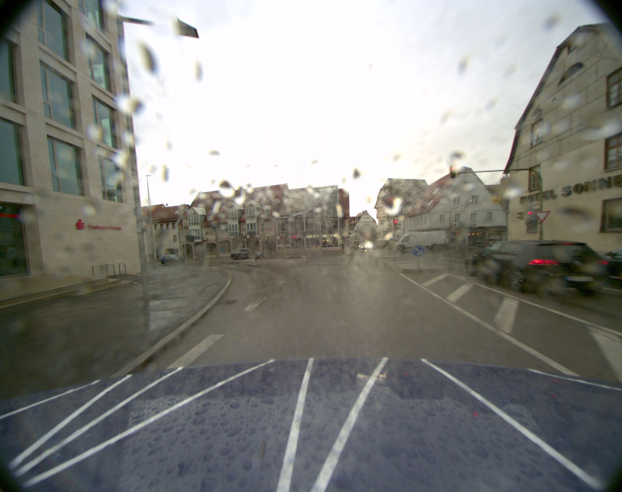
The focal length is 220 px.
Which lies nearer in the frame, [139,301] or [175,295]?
[139,301]

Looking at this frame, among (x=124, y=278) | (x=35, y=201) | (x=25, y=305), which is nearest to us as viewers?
(x=25, y=305)

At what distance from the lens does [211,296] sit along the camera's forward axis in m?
7.32

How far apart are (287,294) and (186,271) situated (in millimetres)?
13881

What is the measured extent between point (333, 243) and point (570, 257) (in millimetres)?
33582

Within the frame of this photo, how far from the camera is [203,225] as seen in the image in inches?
1717

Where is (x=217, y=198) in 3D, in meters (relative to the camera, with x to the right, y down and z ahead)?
(-20.71, -10.82, 47.73)

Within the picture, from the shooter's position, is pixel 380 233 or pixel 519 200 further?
pixel 380 233

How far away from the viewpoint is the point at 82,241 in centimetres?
1281

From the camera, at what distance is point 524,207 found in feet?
53.8

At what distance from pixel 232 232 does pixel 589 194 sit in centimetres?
4218

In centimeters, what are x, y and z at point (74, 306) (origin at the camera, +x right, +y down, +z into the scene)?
(-723, 176, 663)

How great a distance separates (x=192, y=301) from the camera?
22.5 feet

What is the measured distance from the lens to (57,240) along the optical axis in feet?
37.7

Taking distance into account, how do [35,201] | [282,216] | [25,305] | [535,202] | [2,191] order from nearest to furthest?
1. [25,305]
2. [2,191]
3. [35,201]
4. [535,202]
5. [282,216]

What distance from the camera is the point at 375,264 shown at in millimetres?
14425

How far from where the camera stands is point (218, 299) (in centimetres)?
692

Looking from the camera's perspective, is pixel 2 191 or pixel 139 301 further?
pixel 2 191

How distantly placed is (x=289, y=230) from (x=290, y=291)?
30504 millimetres

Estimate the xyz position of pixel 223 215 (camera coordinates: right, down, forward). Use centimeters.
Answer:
(-1755, -640, 4296)

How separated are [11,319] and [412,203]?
51367mm

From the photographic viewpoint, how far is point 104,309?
614cm

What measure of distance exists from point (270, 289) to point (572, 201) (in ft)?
58.2
